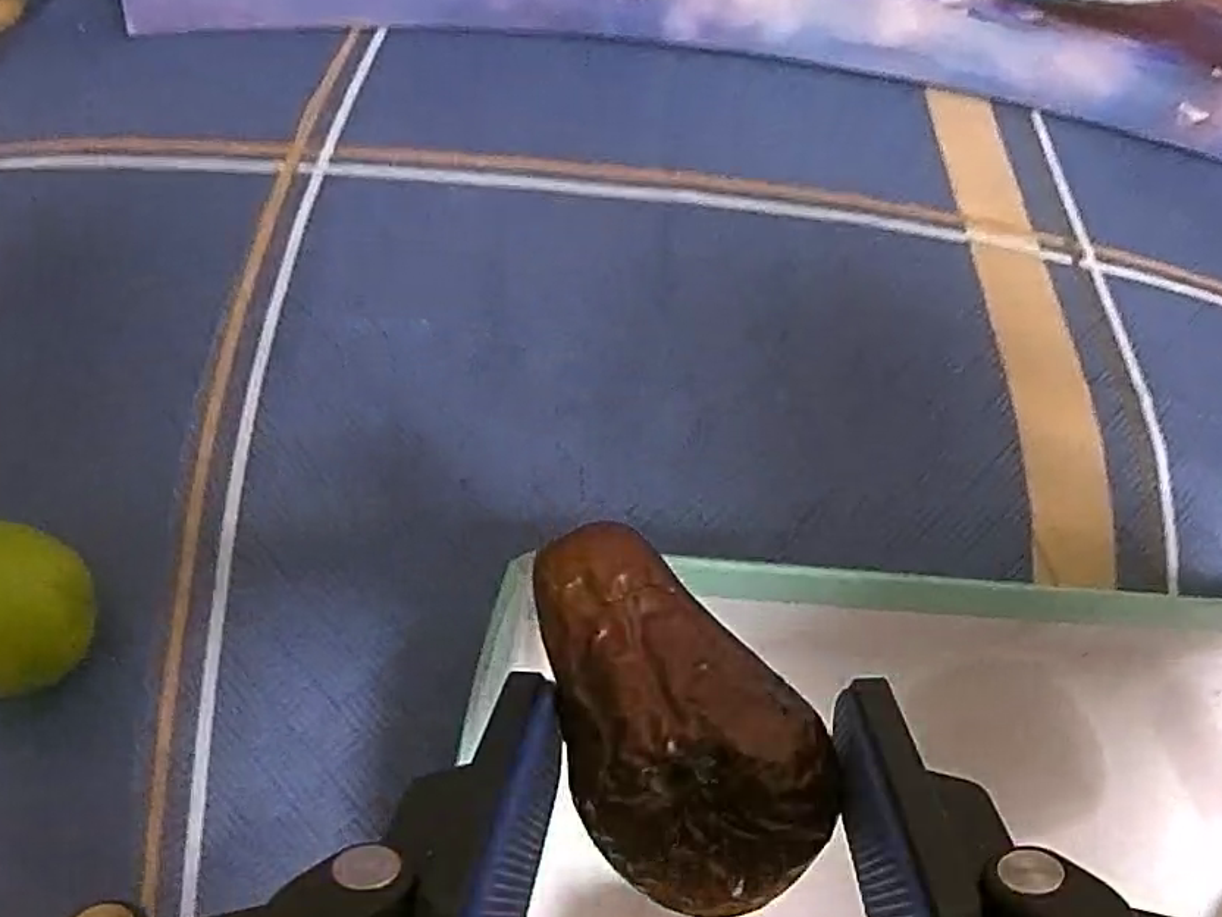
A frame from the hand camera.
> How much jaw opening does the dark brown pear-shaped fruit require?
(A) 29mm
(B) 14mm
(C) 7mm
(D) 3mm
A
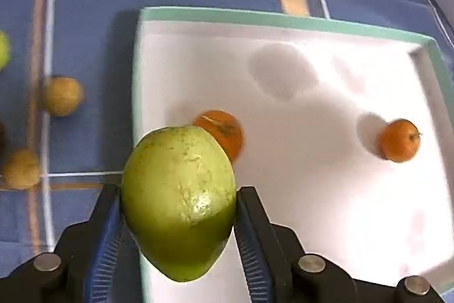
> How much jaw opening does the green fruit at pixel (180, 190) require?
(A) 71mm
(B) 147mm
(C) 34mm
C
